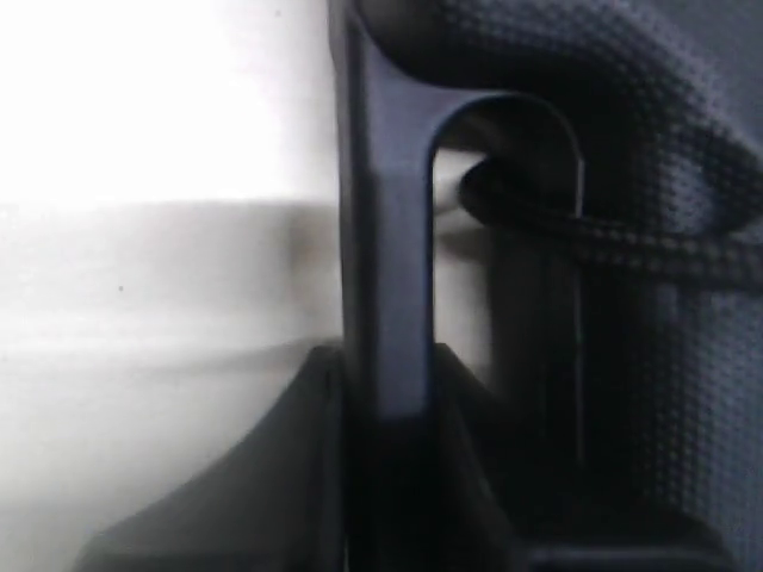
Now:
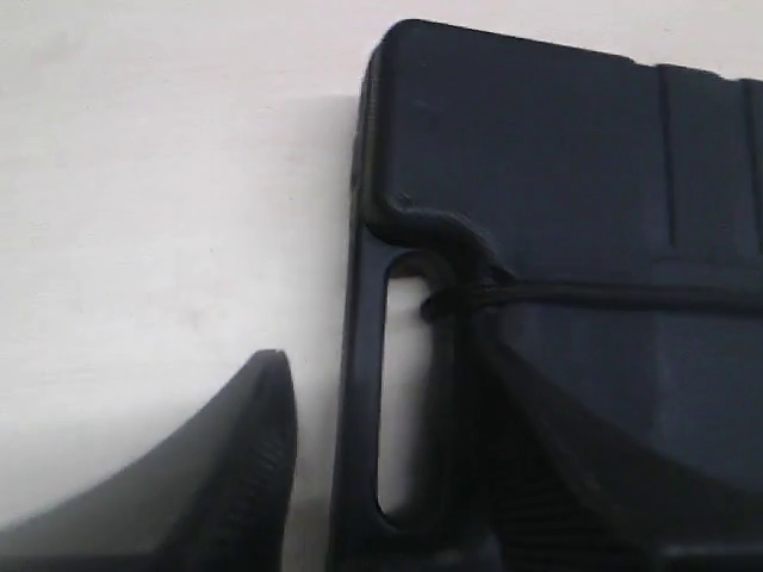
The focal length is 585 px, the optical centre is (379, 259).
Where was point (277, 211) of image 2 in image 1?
out of view
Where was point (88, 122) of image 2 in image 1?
out of view
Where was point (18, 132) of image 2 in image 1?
out of view
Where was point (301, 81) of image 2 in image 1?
out of view
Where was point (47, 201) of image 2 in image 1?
out of view
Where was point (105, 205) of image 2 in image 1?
out of view
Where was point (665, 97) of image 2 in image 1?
out of view
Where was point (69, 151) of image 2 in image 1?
out of view
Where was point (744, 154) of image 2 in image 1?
out of view
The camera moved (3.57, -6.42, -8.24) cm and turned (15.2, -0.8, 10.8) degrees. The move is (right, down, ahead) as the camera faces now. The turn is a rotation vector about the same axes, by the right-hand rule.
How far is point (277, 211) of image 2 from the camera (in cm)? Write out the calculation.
Same point in image 1: out of view, so can't triangulate
Depth by eye: about 25.2 cm
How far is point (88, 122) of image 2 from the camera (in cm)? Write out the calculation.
Same point in image 1: out of view, so can't triangulate
Depth by eye: about 24.7 cm
